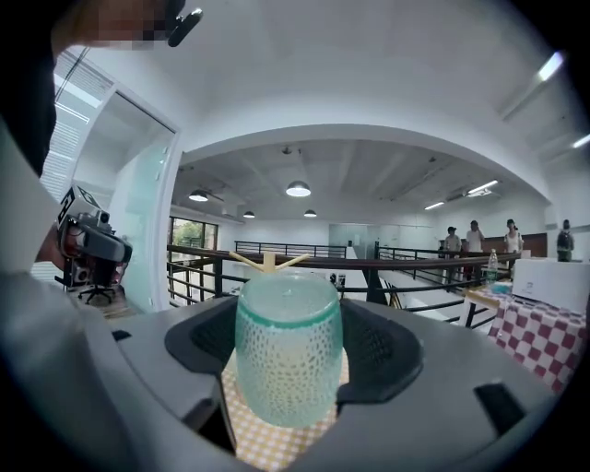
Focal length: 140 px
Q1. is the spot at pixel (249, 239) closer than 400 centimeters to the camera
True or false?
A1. False.

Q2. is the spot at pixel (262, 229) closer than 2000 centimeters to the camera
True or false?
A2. True.

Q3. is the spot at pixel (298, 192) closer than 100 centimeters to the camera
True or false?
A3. False.

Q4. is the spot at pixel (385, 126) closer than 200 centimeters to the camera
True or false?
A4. True.

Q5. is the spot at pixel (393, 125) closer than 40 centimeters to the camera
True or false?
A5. False.

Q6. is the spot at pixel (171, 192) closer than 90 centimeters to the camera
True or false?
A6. False.

